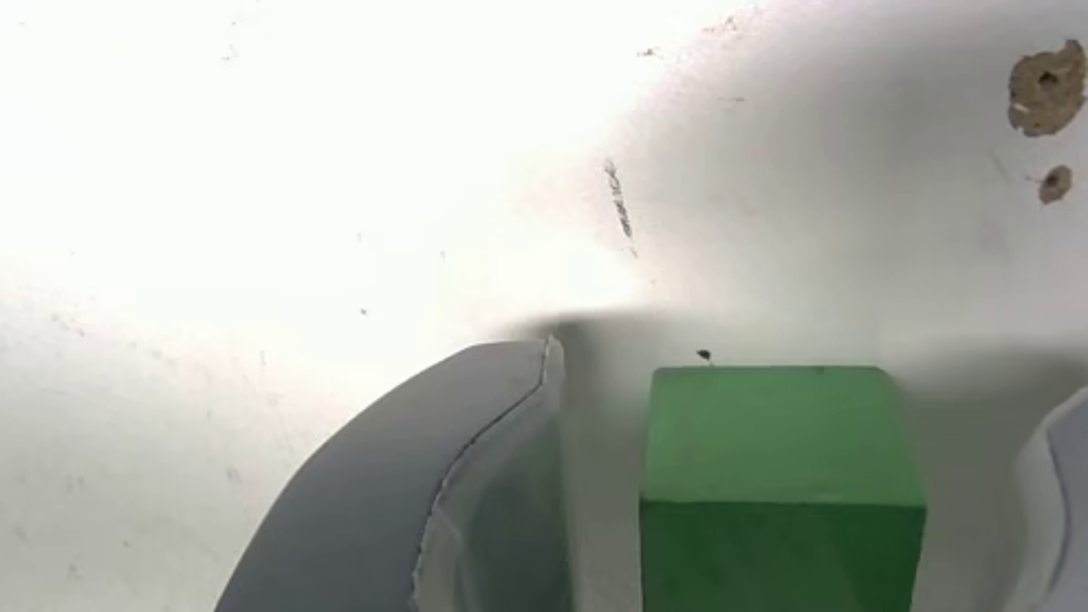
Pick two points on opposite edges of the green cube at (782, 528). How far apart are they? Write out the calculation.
Physical span ≈ 3.9 cm
Edges: (639, 525), (923, 532)
Span in the image = √((923 - 639)² + (532 - 525)²) = 284 px
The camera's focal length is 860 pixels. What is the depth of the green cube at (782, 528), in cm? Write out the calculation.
Distance = focal length · physical span / span in the image = 860 · 3.9 / 284 = 11.8 cm
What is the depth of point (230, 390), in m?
0.172
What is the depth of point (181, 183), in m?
0.149
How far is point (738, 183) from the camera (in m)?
0.135
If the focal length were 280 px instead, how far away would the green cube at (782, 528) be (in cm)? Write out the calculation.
Distance = focal length · physical span / span in the image = 280 · 3.9 / 284 = 3.8 cm
